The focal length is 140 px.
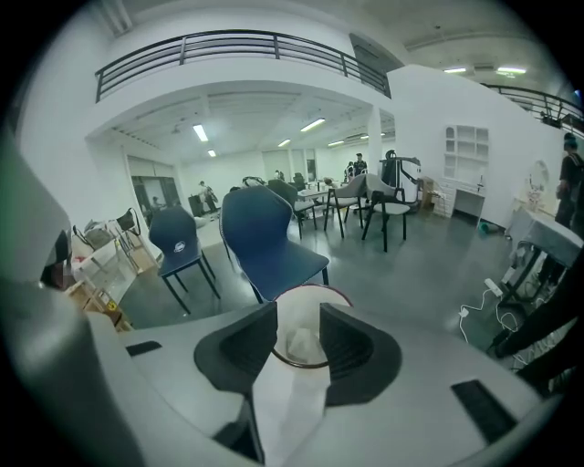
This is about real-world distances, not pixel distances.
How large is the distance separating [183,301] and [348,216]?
3.10 meters

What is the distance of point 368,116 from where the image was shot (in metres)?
2.92

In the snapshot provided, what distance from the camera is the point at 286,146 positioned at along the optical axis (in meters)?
6.50

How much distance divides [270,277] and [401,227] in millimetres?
2501

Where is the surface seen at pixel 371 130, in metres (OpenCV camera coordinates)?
(2.129, -2.928, 2.996)

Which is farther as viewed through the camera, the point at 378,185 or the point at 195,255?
the point at 378,185

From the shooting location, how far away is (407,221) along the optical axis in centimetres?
233.5

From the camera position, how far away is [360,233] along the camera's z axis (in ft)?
6.98

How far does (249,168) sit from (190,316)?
24.196 ft

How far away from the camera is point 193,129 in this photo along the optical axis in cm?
304.5

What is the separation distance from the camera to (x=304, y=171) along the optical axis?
7.06 metres

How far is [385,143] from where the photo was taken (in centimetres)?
598.7

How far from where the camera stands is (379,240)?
73.50 inches

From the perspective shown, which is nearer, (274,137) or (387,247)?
(387,247)

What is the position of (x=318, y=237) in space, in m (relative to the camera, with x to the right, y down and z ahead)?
(0.380, 0.017, 2.160)

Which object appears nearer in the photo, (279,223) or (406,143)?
(279,223)

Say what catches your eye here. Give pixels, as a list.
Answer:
- cup (310, 286)

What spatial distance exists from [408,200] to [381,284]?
8.609 ft
